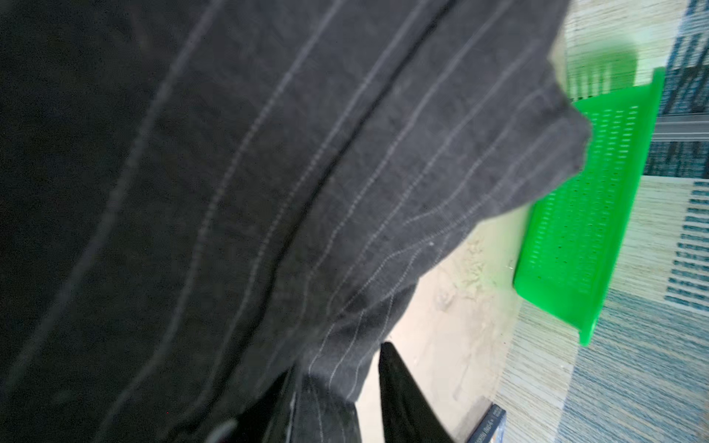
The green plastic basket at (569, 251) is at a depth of 35 centimetres.
